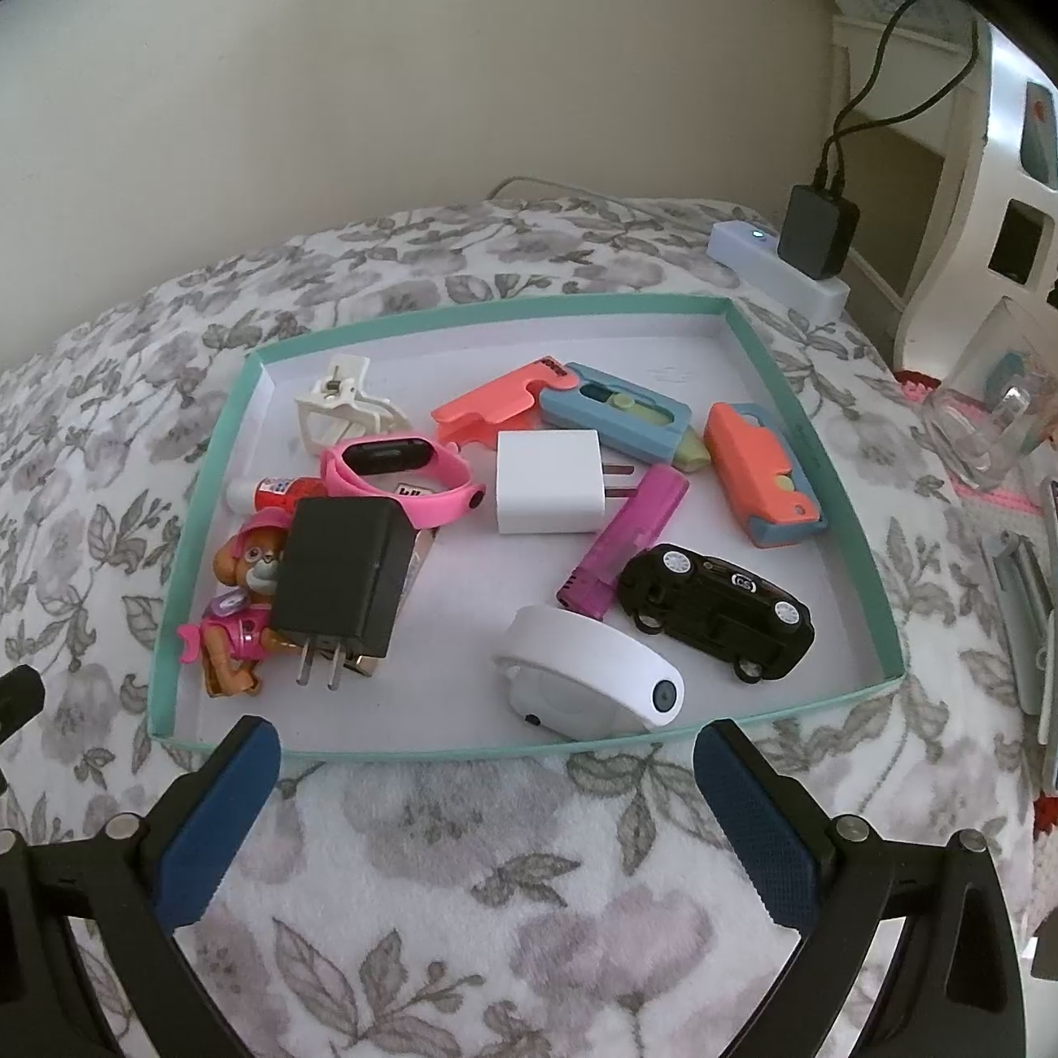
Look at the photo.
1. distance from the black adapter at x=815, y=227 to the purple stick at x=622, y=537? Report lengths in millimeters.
approximately 280 mm
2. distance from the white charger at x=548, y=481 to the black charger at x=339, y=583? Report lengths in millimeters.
approximately 87 mm
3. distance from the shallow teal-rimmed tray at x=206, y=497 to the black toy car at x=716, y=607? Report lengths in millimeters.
approximately 233 mm
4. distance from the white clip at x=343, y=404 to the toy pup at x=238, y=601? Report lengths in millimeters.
approximately 97 mm
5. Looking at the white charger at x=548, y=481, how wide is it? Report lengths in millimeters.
approximately 43 mm
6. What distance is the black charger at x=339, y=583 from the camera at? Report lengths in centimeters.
approximately 16.1 cm
